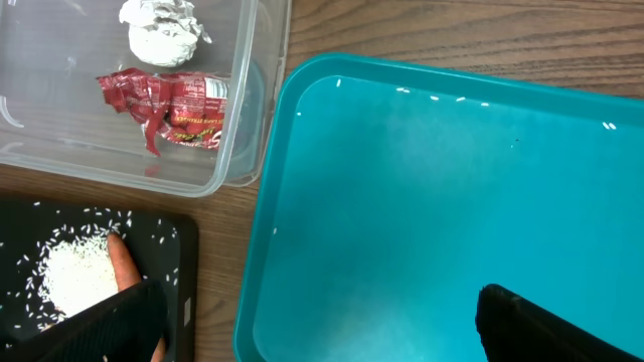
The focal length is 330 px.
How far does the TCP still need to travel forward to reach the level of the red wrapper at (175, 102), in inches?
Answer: About 8.7in, forward only.
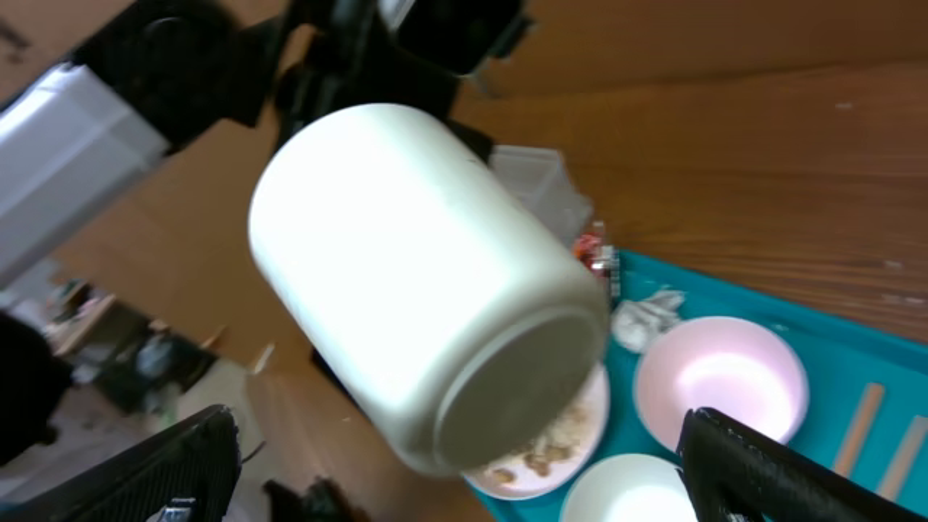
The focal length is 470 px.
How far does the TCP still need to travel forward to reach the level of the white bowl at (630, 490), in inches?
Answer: About 7.4in, forward only.
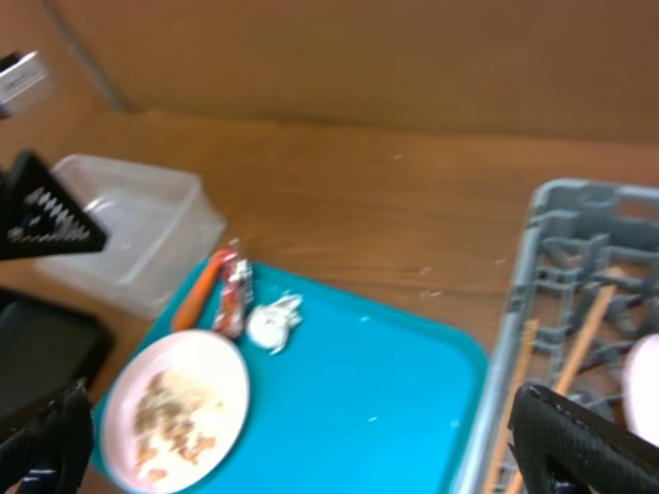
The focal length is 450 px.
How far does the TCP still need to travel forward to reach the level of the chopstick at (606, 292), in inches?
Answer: About 9.6in, forward only.
